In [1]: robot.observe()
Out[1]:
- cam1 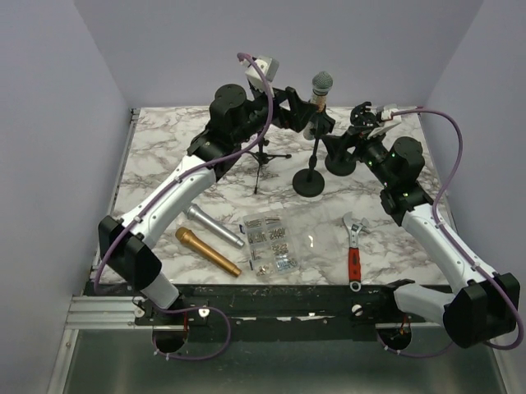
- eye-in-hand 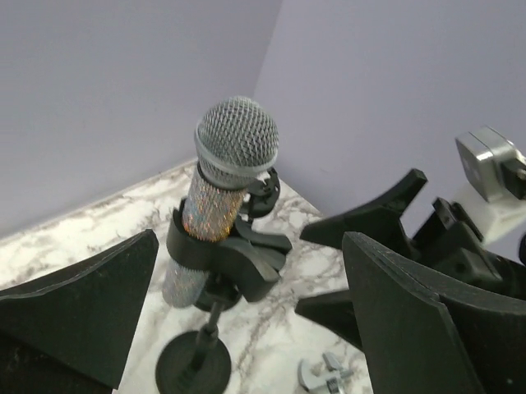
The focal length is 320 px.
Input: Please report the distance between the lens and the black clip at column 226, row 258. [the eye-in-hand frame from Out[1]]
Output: Approx. 25.1 centimetres.
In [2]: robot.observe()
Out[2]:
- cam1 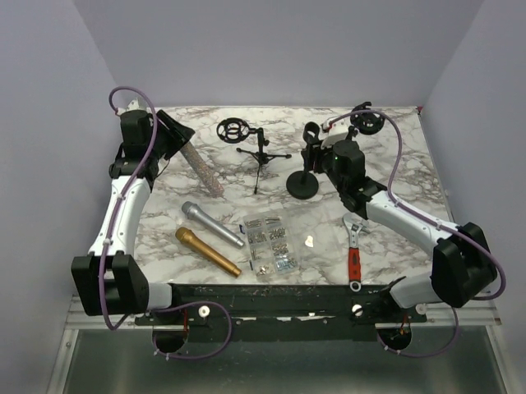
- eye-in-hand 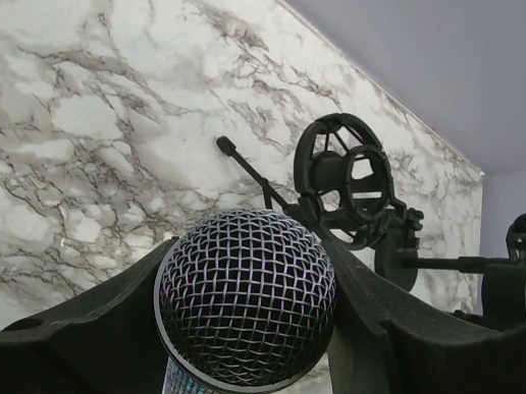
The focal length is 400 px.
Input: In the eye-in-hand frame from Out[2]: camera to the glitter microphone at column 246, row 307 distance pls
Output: Approx. 9.7 centimetres.
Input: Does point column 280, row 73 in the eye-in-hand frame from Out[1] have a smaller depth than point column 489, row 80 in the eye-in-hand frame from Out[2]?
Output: No.
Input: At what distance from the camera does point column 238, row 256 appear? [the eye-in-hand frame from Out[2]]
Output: Approx. 10.2 centimetres.
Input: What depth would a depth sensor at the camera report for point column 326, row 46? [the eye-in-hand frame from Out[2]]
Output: Approx. 57.7 centimetres.
